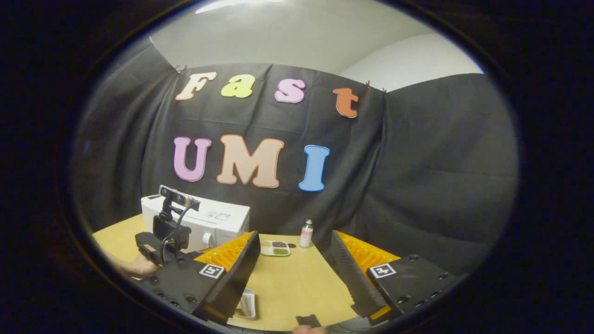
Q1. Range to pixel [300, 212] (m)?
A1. 0.940

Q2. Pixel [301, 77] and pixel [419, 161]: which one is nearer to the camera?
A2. pixel [419, 161]

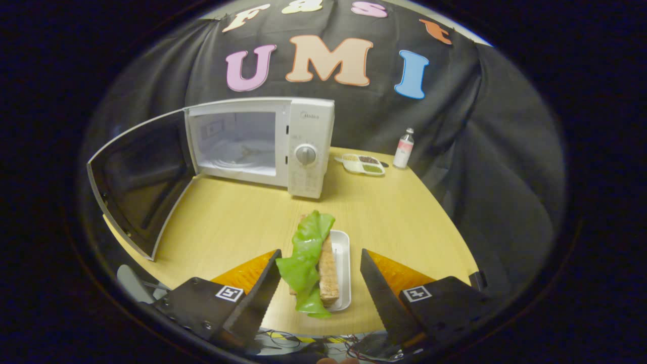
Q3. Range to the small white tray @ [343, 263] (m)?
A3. 0.252

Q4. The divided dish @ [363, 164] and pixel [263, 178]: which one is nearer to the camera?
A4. pixel [263, 178]

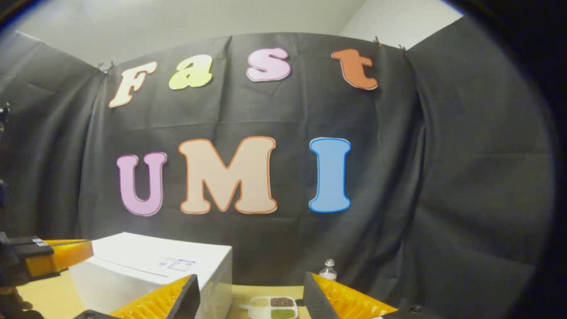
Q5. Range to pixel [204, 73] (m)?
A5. 0.838

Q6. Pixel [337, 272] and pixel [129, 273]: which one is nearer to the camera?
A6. pixel [129, 273]

